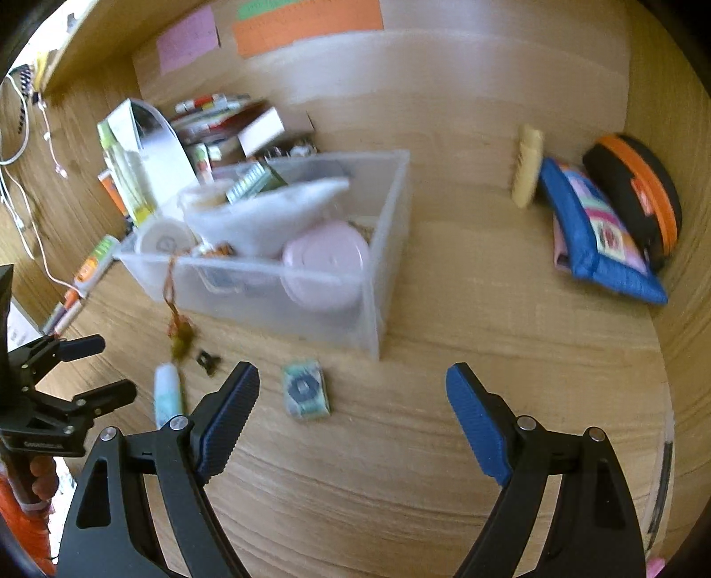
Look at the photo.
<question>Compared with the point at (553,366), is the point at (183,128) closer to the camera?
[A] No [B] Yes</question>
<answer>A</answer>
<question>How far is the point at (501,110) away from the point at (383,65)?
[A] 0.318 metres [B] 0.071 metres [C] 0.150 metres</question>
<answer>C</answer>
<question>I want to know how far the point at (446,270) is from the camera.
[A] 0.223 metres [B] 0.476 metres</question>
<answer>A</answer>
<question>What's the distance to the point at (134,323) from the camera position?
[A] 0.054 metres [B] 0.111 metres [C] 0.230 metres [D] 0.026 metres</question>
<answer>C</answer>
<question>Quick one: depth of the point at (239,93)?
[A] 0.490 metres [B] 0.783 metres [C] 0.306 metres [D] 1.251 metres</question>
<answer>C</answer>
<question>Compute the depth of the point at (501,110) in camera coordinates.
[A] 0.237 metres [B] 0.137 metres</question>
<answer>A</answer>
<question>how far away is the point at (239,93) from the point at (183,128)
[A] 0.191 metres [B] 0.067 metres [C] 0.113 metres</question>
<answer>C</answer>
